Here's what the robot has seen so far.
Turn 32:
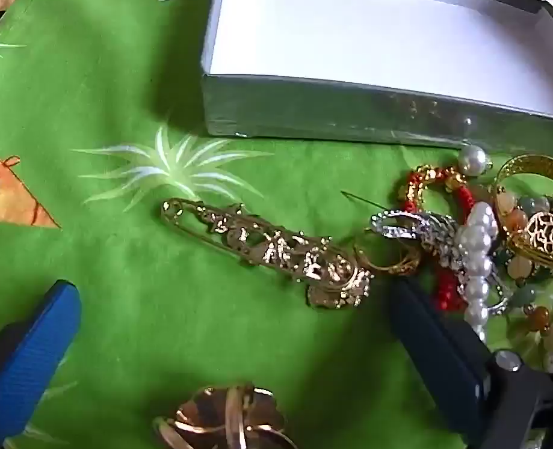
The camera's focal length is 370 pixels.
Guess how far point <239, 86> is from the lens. 12.6 cm
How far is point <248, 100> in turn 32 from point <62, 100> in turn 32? 9.8 cm
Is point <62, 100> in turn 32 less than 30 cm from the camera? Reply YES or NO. YES
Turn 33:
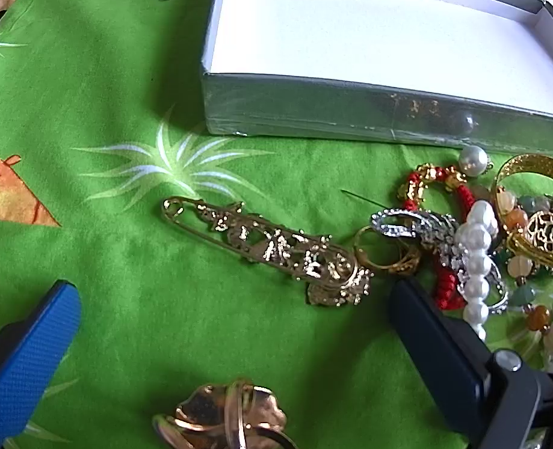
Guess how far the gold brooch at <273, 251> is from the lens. 12.2 cm
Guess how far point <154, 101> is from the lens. 15.5 cm
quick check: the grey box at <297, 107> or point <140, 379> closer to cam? Point <140, 379>
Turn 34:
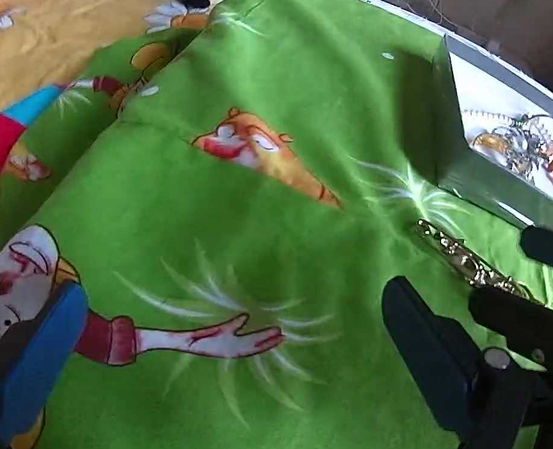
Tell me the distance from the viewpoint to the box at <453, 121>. 19.6 cm
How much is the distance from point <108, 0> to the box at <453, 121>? 65.2 cm
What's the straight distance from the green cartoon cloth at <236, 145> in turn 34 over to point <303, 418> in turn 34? 12.1 cm
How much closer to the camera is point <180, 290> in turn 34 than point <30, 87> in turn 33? 2.6 cm
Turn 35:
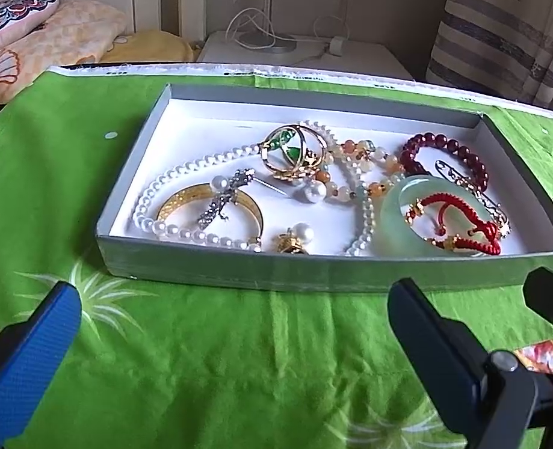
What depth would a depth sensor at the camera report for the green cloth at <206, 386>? 14.9 cm
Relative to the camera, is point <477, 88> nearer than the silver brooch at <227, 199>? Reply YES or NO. NO
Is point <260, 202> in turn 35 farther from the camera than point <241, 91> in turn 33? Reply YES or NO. YES
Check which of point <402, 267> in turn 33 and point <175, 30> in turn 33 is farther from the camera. Point <175, 30> in turn 33
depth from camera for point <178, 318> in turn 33 11.2 cm
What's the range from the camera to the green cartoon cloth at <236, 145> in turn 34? 17.0 cm
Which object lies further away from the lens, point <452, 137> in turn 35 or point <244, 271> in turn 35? Point <452, 137> in turn 35
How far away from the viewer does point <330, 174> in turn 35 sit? 25.4 cm
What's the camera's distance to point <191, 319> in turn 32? 11.2 cm
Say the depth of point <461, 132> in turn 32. 14.8 cm
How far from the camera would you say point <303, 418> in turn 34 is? 11.7 cm
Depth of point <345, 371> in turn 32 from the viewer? 10.8 cm
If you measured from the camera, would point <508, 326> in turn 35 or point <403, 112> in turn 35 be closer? Point <508, 326> in turn 35
